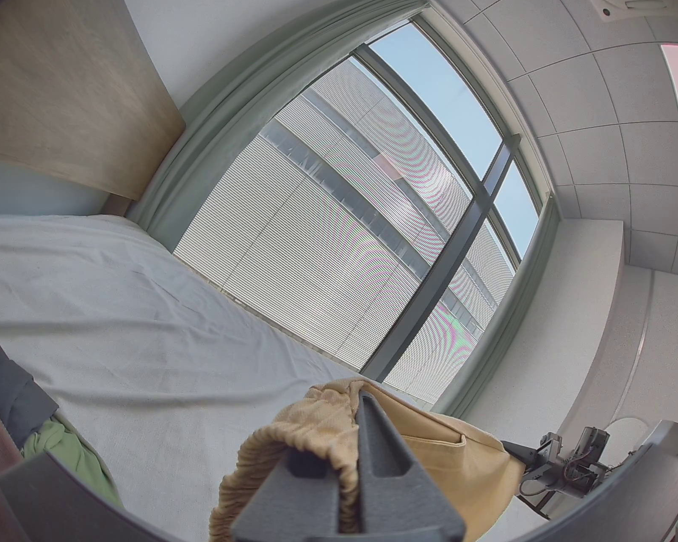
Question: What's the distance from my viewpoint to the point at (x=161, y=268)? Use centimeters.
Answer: The point at (x=161, y=268) sits about 63.0cm away.

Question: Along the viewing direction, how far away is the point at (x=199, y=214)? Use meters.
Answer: 0.926m from the camera.

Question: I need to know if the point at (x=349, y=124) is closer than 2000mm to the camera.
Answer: Yep.

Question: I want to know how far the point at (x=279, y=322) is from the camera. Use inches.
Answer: The camera is 45.3in from the point at (x=279, y=322).

